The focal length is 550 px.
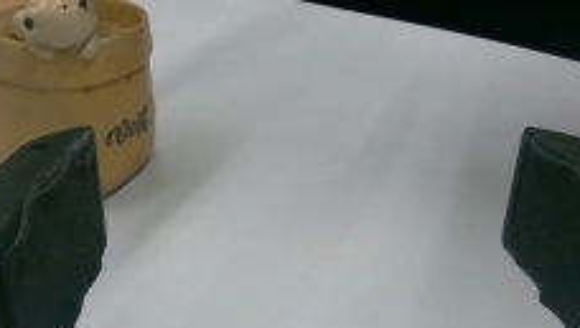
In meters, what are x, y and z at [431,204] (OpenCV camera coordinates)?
(0.074, 0.021, 0.291)

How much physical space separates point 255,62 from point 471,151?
180mm

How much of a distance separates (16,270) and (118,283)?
0.154m

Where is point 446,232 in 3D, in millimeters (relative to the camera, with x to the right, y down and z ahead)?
(76, 34, 271)

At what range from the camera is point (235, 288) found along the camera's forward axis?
0.224 meters

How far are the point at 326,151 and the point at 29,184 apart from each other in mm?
253

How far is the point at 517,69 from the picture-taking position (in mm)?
480

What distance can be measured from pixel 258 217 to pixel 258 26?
286mm

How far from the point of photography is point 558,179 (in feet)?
0.302

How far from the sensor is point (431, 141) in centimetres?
35.0

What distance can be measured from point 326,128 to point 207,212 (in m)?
0.116

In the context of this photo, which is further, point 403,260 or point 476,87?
point 476,87

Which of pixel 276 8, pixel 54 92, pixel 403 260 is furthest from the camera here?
pixel 276 8

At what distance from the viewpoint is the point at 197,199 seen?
0.271 m

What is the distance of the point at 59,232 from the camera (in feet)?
0.282

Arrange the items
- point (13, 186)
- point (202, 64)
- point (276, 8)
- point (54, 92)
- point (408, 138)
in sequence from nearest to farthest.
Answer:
1. point (13, 186)
2. point (54, 92)
3. point (408, 138)
4. point (202, 64)
5. point (276, 8)

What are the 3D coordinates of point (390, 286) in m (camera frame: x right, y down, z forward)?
(0.043, 0.052, 0.235)

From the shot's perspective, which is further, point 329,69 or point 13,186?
point 329,69

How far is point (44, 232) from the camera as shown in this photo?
0.081m

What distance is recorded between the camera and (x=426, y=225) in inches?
10.82

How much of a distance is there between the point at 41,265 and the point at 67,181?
0.60 inches

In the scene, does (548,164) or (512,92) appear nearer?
(548,164)

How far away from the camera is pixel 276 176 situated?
297 millimetres
